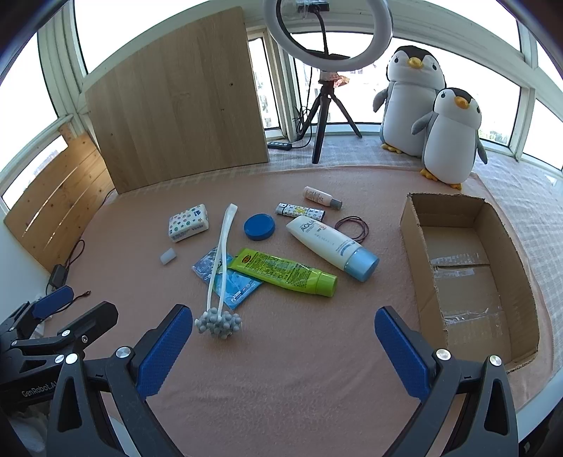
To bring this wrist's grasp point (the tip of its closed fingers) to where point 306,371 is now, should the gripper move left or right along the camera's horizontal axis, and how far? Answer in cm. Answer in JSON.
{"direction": "right", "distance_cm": 2.5}

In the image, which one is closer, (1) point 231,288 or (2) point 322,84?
(1) point 231,288

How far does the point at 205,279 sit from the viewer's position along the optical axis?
0.309 meters

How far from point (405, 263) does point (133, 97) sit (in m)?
0.725

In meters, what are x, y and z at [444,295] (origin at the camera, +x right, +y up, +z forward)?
(0.217, -0.069, 0.226)

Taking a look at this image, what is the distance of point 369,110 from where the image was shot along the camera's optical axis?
1.653 ft

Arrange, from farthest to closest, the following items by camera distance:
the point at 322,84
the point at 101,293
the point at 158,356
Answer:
the point at 322,84
the point at 101,293
the point at 158,356

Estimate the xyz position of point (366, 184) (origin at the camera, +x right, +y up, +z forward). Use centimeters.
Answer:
(16.3, 11.7, 39.2)

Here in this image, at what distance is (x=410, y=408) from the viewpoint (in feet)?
0.510

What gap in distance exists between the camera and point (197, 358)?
23.6 cm

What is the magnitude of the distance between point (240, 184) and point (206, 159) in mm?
146

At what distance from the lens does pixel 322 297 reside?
0.267 meters

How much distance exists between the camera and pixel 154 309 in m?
0.291

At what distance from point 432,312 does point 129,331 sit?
1.391ft

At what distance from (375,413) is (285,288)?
19.7 cm

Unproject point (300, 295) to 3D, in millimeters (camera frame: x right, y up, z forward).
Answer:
(23, -66, 275)

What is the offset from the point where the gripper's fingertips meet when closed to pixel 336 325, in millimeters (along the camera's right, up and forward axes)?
(63, -61, 111)

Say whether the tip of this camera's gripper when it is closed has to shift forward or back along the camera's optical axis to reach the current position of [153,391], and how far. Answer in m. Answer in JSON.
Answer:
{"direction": "back", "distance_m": 0.070}

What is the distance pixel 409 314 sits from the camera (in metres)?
0.228

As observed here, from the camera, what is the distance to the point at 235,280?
0.300m

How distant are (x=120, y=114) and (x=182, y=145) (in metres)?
0.248

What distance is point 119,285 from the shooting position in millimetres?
333

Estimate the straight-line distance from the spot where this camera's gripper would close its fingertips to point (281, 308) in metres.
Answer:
0.145

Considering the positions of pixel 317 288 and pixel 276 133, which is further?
pixel 276 133

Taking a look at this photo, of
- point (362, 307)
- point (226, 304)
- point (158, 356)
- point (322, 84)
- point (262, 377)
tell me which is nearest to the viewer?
point (158, 356)

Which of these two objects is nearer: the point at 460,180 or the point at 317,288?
the point at 317,288

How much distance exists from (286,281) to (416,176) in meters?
0.364
